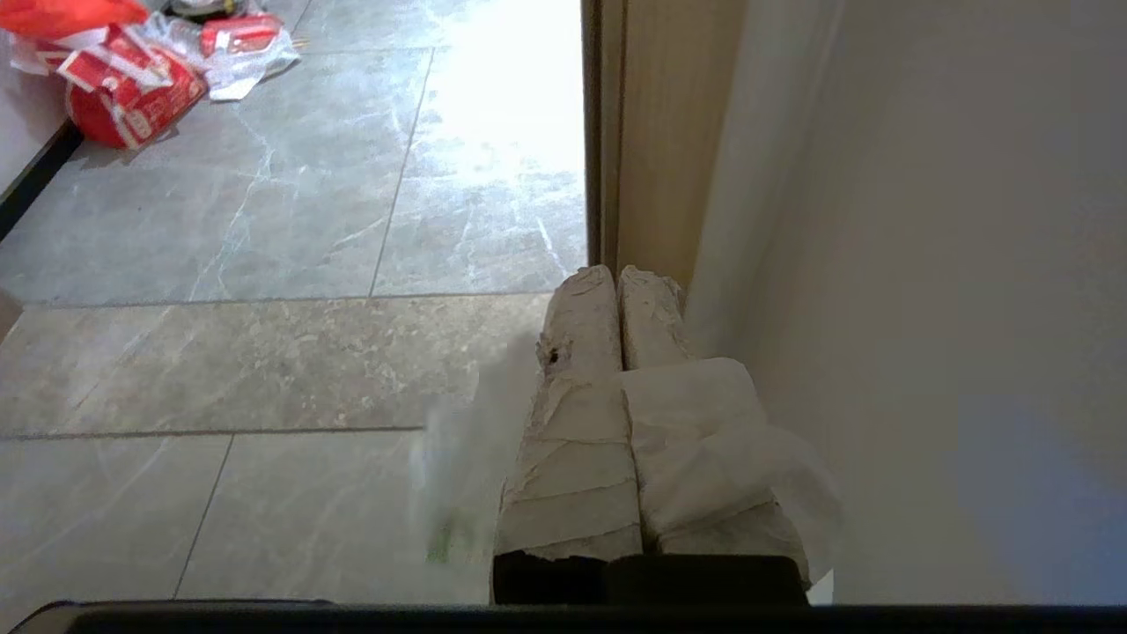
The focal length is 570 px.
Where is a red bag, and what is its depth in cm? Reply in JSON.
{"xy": [135, 86], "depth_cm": 115.7}
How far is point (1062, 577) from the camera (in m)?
0.21
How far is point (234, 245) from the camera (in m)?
1.05
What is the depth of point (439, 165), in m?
1.16
